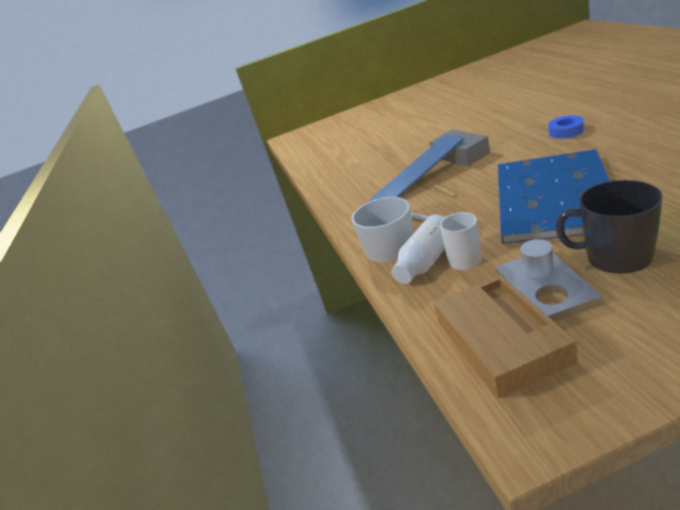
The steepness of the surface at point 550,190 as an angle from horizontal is 0°.
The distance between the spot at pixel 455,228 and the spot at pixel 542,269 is 0.139 metres.
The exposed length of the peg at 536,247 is 0.032 metres.
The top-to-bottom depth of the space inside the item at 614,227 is 0.077 metres.
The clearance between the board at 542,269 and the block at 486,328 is 0.004 metres.
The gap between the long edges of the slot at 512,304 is 0.025 metres.
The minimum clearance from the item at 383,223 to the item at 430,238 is 0.010 metres.
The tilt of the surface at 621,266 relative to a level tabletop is 83°.
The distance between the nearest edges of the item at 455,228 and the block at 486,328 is 0.069 metres.
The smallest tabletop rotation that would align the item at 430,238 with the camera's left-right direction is 54°.
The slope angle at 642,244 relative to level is 85°.
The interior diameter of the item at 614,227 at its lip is 0.082 metres.
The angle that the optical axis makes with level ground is 31°.
